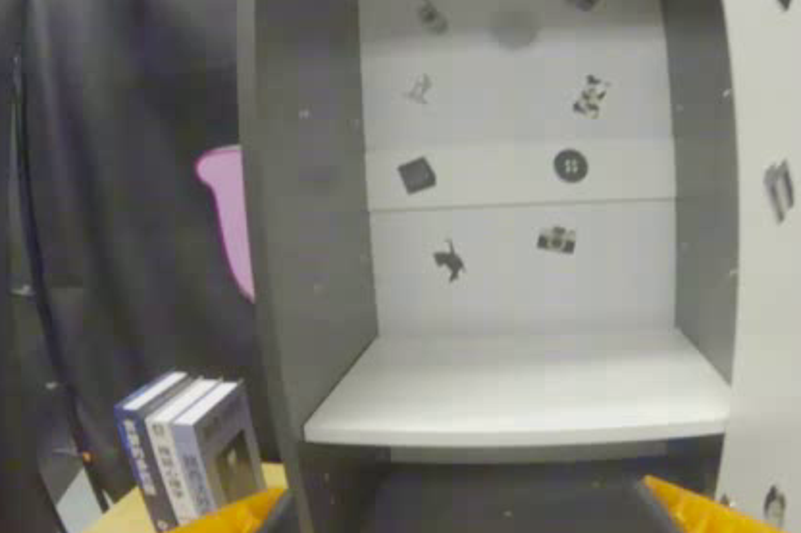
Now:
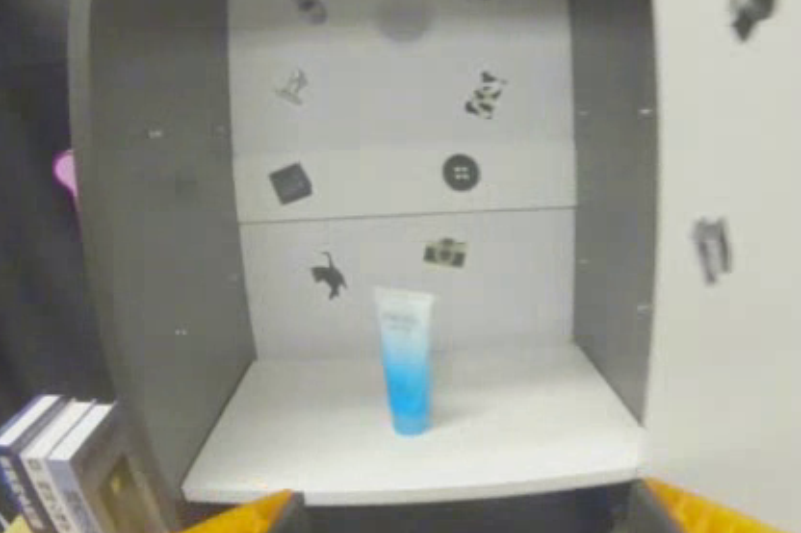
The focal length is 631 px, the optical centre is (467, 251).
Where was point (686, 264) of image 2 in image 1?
[761, 211]
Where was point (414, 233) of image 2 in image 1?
[528, 222]
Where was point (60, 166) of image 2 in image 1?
[203, 165]
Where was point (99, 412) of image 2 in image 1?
[224, 389]
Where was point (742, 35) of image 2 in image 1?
[784, 4]
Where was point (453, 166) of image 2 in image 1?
[563, 160]
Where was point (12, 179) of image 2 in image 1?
[155, 177]
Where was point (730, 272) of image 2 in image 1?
[794, 205]
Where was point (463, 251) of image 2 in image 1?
[572, 238]
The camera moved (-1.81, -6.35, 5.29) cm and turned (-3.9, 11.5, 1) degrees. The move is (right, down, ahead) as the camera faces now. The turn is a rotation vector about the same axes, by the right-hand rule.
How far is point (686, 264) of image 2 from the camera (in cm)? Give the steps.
Same point in image 1: (761, 211)
Lens distortion: too large to triangulate
Depth by eye ~ 35.3 cm
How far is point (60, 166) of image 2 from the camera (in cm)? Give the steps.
Same point in image 1: (203, 165)
Lens distortion: too large to triangulate
Depth by eye ~ 71.1 cm
